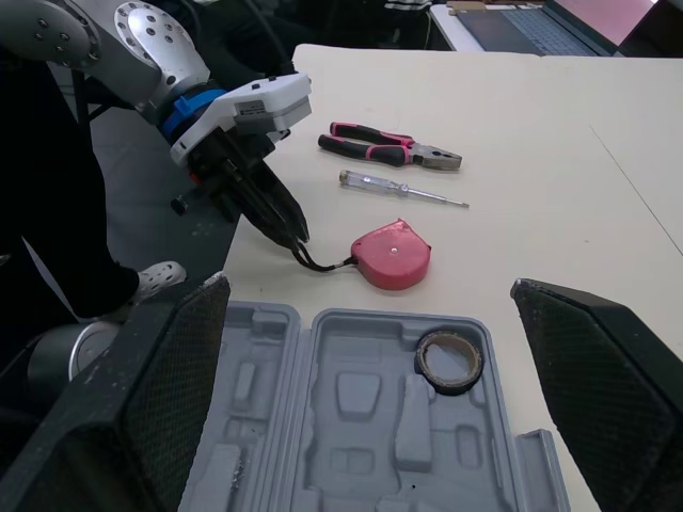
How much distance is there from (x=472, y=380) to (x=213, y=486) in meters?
0.16

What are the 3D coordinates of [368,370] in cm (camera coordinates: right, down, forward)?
(1.7, 7.5, 27.8)

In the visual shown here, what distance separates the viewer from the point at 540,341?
91 millimetres

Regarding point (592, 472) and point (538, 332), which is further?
point (538, 332)

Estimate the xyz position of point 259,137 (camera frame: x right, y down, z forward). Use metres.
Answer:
(-0.058, -0.085, 0.292)

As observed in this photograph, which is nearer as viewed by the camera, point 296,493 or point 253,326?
point 296,493

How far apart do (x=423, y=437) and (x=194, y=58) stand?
0.996ft

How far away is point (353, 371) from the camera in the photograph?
278 millimetres

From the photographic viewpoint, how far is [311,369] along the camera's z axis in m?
0.26

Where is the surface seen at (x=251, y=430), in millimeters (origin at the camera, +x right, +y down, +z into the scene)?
(-54, 102, 247)

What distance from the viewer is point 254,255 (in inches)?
14.83

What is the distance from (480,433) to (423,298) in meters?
0.13

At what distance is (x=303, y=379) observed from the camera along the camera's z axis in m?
0.26

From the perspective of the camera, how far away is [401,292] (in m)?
0.35

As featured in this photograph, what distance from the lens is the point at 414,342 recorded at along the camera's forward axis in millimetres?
285

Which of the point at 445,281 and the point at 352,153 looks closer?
the point at 445,281

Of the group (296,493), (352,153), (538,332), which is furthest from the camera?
(352,153)

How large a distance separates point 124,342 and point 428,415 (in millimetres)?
215

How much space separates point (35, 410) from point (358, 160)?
38.4 cm

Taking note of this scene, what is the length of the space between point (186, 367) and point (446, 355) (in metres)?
0.23

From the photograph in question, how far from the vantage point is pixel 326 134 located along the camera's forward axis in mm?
486

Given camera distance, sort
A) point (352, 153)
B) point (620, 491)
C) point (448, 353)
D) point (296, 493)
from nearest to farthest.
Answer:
point (620, 491), point (296, 493), point (448, 353), point (352, 153)

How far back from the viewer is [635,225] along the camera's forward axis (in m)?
0.42
